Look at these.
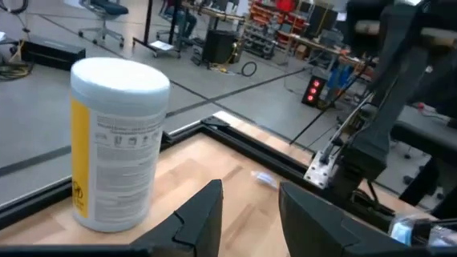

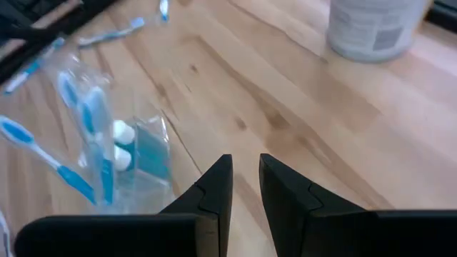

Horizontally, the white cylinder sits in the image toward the right.
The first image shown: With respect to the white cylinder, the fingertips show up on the right side of the frame.
